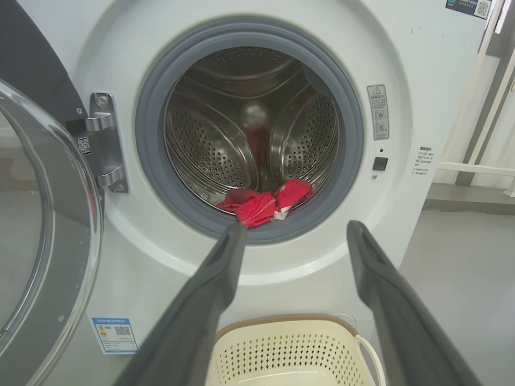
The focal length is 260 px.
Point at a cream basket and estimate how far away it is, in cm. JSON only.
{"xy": [289, 350], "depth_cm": 54.8}
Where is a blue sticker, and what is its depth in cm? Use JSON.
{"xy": [113, 327], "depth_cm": 48.6}
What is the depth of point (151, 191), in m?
0.395
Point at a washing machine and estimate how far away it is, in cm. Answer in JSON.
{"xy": [163, 102], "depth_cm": 34.3}
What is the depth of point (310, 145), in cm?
75.4
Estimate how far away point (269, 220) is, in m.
0.501
